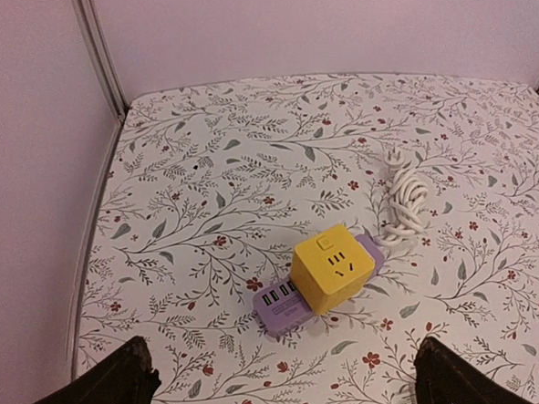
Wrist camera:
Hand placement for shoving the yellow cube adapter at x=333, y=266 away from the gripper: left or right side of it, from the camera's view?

Left

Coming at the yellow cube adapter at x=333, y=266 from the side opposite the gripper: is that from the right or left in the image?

Right

